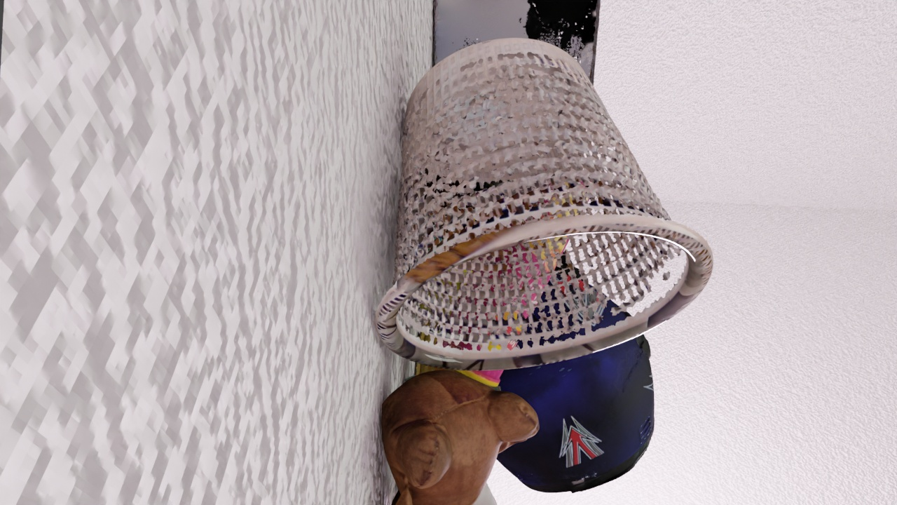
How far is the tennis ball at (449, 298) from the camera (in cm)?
65.5
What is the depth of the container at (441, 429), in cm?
61.5
